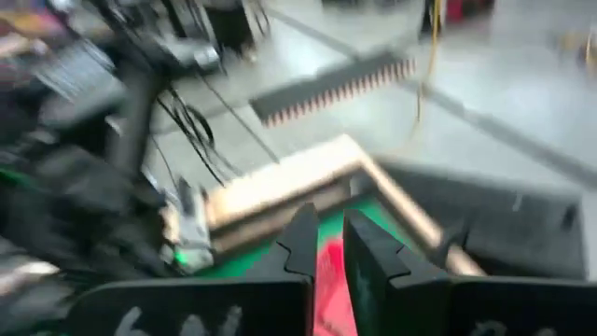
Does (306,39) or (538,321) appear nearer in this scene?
(538,321)

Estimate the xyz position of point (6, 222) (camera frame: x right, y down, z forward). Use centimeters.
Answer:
(-26.4, 4.7, 26.8)

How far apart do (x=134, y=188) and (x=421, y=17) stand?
3.79 m

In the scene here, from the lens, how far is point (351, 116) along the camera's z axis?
2223 millimetres

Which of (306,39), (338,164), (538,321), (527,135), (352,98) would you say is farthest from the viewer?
(306,39)

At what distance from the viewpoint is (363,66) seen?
274.1cm

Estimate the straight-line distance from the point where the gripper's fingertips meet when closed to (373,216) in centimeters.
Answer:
39.3

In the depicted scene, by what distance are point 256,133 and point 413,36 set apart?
192.8 cm

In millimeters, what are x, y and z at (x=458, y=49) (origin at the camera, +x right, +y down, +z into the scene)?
(1382, -1059, 2651)

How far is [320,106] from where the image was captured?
2.39 meters

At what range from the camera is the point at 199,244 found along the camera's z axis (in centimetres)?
47.3

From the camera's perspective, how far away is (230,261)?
0.47m

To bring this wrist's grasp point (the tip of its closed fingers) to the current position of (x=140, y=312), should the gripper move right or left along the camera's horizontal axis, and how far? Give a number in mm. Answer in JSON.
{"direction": "left", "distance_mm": 31}

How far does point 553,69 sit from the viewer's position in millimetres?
2156

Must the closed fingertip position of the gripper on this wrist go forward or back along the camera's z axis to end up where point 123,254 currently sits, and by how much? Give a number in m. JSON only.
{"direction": "forward", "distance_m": 0.196}

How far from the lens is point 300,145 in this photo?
6.811ft

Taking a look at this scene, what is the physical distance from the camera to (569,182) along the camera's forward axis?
4.762 feet

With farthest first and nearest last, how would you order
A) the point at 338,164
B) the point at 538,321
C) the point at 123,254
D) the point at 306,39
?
the point at 306,39 > the point at 338,164 > the point at 123,254 > the point at 538,321

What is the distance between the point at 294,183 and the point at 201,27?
11.771 ft

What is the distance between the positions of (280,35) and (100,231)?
402.7 centimetres

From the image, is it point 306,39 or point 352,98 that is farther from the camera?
point 306,39

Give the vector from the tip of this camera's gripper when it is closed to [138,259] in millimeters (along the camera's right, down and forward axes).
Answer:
(-178, 74, 198)

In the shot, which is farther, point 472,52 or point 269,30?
point 269,30

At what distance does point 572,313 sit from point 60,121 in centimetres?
84.1

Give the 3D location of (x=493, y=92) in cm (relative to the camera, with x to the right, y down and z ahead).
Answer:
(134.3, -53.9, 209.9)

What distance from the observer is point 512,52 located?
2.43 meters

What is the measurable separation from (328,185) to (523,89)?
2196mm
